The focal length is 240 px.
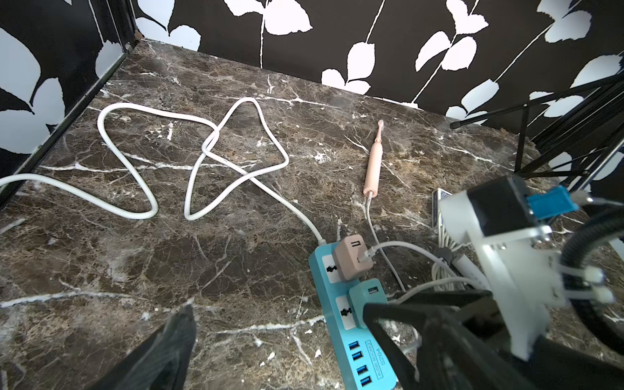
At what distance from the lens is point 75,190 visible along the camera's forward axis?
28.2 cm

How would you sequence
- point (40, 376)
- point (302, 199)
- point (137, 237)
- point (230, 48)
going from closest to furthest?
point (40, 376)
point (137, 237)
point (302, 199)
point (230, 48)

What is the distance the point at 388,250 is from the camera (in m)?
0.387

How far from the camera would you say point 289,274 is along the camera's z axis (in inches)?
12.64

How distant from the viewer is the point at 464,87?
0.651 m

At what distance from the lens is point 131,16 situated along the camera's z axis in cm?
48.5

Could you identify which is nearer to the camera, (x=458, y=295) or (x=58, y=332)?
(x=458, y=295)

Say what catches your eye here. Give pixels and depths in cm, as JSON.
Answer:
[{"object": "teal adapter", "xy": [362, 293], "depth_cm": 25.9}, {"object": "pink adapter", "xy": [351, 256], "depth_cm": 27.6}, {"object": "pink electric toothbrush", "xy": [372, 164], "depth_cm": 46.0}, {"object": "teal power strip", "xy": [356, 349], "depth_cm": 26.9}]

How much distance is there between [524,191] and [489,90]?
27.15 inches

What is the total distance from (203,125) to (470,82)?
2.247 ft

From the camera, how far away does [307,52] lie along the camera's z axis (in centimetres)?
56.6

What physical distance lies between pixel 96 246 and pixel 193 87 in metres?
0.317

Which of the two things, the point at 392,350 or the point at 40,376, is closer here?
the point at 392,350

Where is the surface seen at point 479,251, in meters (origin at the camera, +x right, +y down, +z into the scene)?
(0.104, 0.032, 0.151)

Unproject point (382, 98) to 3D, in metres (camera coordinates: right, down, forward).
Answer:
(0.200, -0.261, 0.673)

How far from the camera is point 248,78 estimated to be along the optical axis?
52.4 cm

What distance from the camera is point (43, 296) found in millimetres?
235

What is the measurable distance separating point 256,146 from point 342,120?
0.717ft
